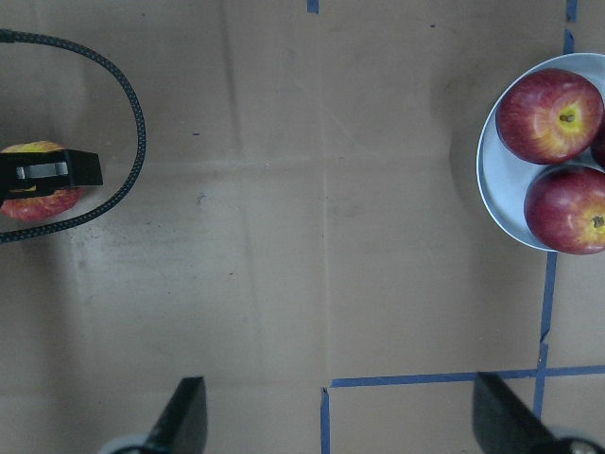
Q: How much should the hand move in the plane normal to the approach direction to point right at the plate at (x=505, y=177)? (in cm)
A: 17.8 cm right, 7.9 cm up.
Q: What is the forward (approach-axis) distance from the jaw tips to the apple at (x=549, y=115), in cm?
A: 20.1 cm.
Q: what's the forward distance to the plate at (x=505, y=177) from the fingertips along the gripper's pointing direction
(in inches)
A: 10.6 in.
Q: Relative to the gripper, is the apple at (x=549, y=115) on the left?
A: No.
